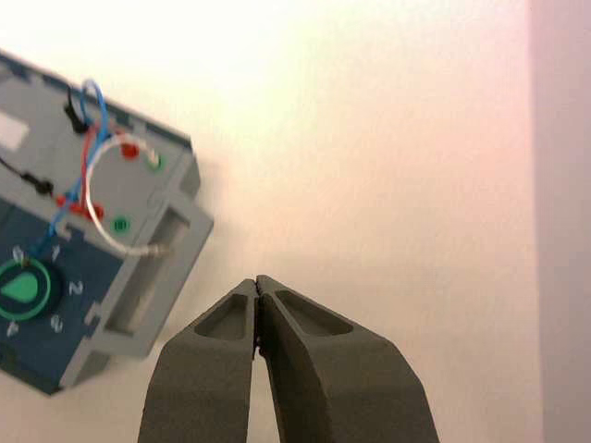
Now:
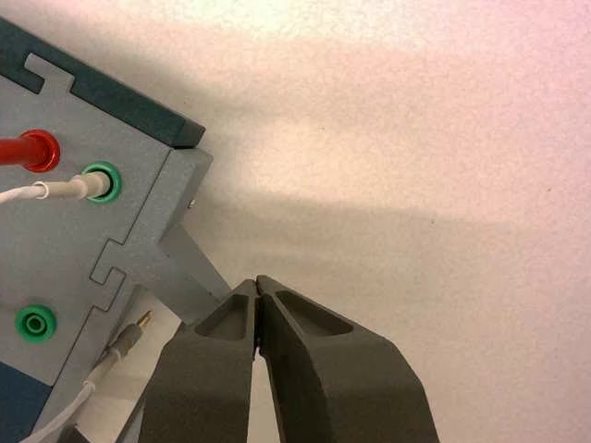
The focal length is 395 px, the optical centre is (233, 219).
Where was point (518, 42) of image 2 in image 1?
[340, 121]
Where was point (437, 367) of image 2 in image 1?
[338, 297]
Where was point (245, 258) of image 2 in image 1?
[215, 237]
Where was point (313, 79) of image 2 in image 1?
[243, 143]
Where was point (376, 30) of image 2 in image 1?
[272, 120]
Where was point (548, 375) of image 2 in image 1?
[406, 297]
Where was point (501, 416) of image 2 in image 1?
[385, 328]
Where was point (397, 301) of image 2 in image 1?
[306, 257]
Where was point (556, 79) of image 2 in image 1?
[362, 136]
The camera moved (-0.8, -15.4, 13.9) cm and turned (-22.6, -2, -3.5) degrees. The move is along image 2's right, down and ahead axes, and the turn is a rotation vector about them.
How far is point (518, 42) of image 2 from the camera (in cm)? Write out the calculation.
Match in image 1: (340, 121)
Lens distortion: small
Without the rotation = (340, 121) rotated by (22.6, 2, 3.5) degrees = (391, -67)
Parallax in x = 391 - 518 = -127 px
Pixels from centre = 391 - 233 = 158 px
Depth = (focal length * move right - pixels from centre * move ahead) / parallax = (395 * (-0.8) - 158 * 13.9) / (-127) = (-316 - 2196.2) / (-127) = -2512.2 / (-127) = 19.8 cm
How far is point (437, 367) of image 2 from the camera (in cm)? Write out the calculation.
Match in image 1: (338, 297)
Lens distortion: small
Without the rotation = (338, 297) rotated by (22.6, 2, 3.5) degrees = (353, 146)
Parallax in y = 146 - 367 = -221 px
Pixels from centre = 146 - 219 = -73 px
Depth = (focal length * move down - pixels from centre * move ahead) / parallax = (395 * (-15.4) - (-73) * 13.9) / (-221) = (-6083 - (-1014.7)) / (-221) = -5068.3 / (-221) = 22.9 cm
